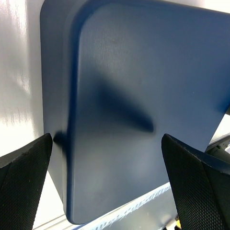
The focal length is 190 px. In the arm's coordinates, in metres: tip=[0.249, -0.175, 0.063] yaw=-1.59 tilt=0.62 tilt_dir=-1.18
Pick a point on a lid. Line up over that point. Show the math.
Lid: pixel (149, 96)
Going straight down, the gripper lands at: (106, 139)
Error right in the image: about 0.025 m
Error up in the image: about 0.039 m
Image right, in the arm's axes = (cos(yaw), sin(yaw)) = (cos(-1.59), sin(-1.59)) = (-0.019, -1.000)
Image up, in the arm's axes = (-sin(yaw), cos(yaw)) = (1.000, -0.019)
Move = error right * image right + error up * image up = 0.025 * (-0.019, -1.000) + 0.039 * (1.000, -0.019) = (0.039, -0.026) m
Target = tip + move = (0.249, -0.175) + (0.039, -0.026) = (0.288, -0.201) m
Length of the move = sqrt(0.039^2 + (-0.026)^2) = 0.047 m
Lined up before moving (within 0.02 m)? 0.047 >= 0.02, so no
